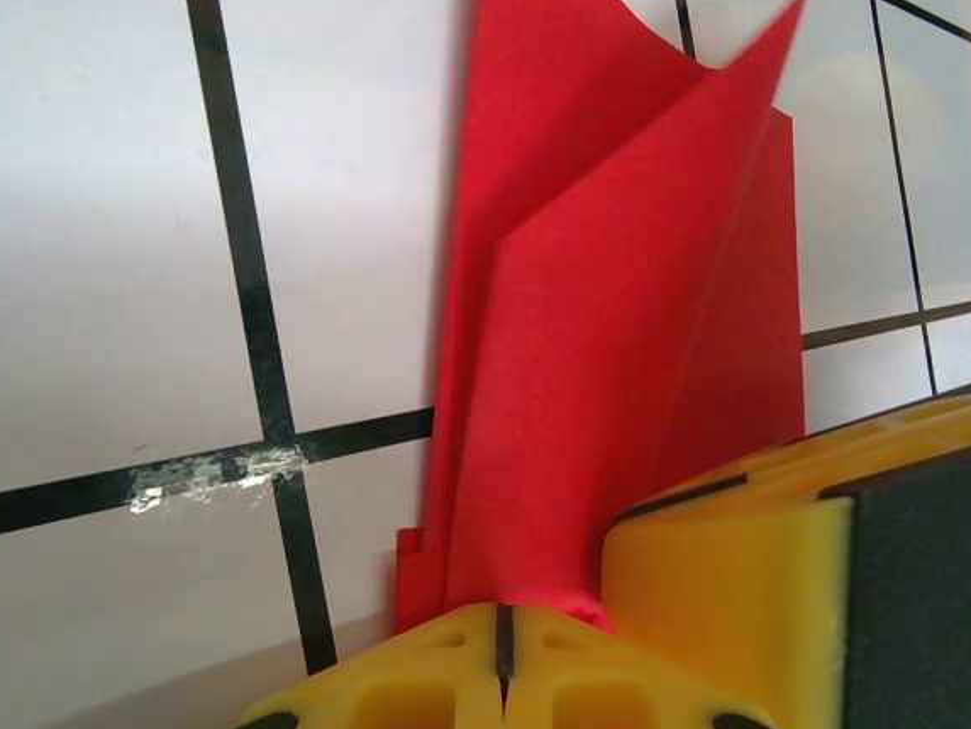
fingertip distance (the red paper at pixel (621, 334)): 50 mm
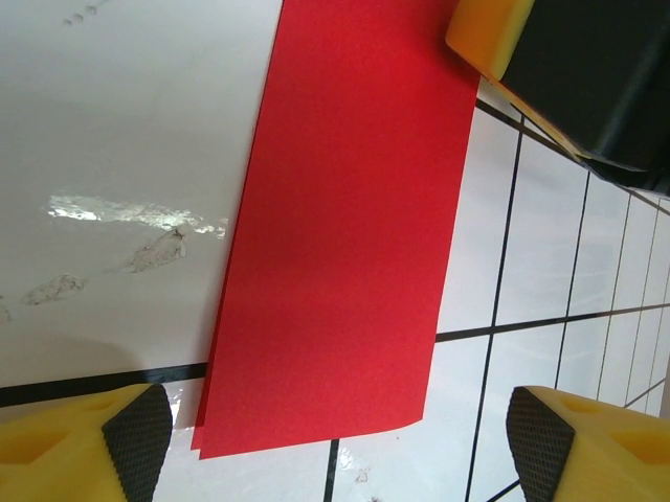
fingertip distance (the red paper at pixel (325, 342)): 39 mm
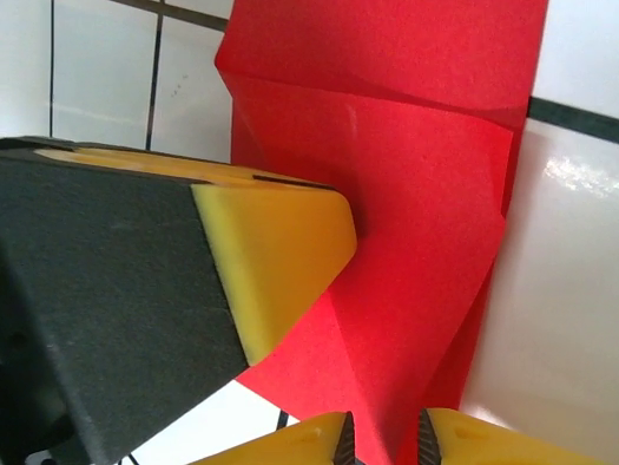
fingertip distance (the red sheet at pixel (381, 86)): 77 mm
